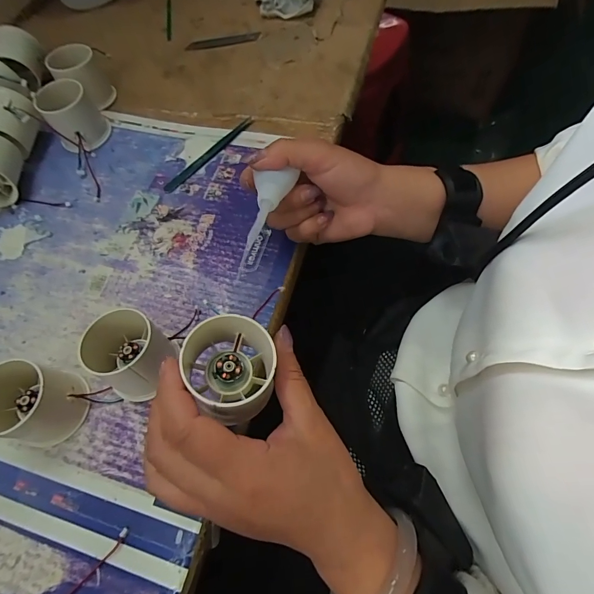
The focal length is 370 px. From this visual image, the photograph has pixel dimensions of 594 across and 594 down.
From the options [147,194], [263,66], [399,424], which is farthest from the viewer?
[263,66]

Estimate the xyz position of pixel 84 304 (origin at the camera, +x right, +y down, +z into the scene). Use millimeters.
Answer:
(-189, 6, 325)

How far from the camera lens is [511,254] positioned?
0.222m

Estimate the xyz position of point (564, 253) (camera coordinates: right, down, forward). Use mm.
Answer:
(142, -23, 194)

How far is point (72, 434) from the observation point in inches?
10.83

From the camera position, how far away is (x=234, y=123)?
1.363 ft

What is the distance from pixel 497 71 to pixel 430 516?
152.5cm

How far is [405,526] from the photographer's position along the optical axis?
8.78 inches

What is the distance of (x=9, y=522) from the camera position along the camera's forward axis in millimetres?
251

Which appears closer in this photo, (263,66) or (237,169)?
(237,169)

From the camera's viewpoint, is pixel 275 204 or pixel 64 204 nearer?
pixel 275 204

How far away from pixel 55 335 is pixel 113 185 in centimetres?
16.7

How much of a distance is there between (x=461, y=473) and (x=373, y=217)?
0.669 ft

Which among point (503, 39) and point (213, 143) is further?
point (503, 39)

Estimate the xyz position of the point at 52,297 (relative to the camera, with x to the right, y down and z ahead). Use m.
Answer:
(-0.221, 0.000, 0.330)

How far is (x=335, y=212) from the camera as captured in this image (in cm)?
30.1

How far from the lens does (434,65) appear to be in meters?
1.121

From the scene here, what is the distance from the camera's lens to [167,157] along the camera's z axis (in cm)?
39.7

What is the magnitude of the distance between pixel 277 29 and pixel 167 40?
0.151 metres

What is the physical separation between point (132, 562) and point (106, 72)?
528 millimetres

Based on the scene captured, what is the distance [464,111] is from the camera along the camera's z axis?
4.362 feet

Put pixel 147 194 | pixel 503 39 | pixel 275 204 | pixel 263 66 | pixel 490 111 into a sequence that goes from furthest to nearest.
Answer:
pixel 490 111 > pixel 503 39 > pixel 263 66 > pixel 147 194 > pixel 275 204

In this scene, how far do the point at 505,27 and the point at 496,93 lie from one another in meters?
0.237
